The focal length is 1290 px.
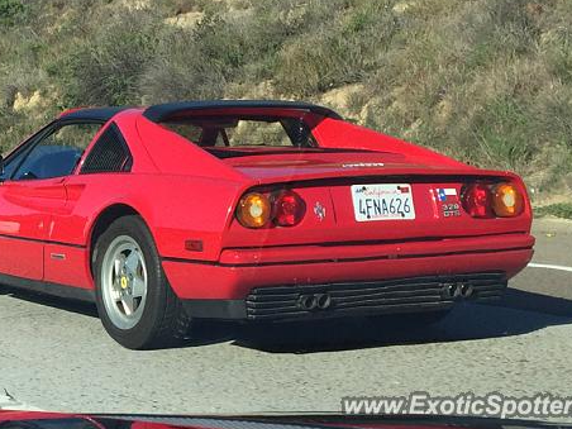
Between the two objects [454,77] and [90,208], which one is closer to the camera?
[90,208]

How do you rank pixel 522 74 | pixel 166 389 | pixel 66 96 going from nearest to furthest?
1. pixel 166 389
2. pixel 522 74
3. pixel 66 96

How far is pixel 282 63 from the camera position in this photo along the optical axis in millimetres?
22693

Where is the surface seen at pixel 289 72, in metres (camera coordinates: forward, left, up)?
(22.35, -0.05, 2.45)

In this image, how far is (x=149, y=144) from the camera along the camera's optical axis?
7158 mm

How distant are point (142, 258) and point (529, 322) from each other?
102 inches

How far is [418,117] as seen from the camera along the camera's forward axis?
19.3 m

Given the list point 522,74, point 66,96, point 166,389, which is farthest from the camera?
point 66,96

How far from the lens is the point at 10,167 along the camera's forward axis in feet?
28.1

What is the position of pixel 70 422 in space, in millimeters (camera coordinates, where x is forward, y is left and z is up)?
(3153, 529, -509)

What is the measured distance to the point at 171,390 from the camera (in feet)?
20.3

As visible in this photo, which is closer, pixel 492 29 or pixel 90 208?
pixel 90 208

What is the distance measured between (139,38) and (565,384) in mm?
21149

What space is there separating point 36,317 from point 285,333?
178 centimetres

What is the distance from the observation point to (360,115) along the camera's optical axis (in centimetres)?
2045

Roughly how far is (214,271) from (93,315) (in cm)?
224

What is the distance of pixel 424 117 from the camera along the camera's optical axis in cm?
1908

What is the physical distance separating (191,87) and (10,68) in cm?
819

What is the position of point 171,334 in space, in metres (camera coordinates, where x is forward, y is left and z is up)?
(6.89, 0.61, -0.64)

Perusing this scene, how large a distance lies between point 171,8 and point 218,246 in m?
23.6

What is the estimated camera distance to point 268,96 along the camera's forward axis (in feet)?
73.4

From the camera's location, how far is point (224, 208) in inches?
252
